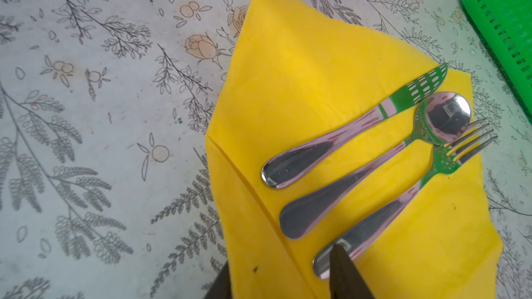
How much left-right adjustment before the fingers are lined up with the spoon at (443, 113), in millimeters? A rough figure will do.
right by 111 mm
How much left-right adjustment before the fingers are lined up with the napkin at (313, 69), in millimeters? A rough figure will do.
right by 19 mm
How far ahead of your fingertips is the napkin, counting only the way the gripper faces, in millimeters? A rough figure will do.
104 mm
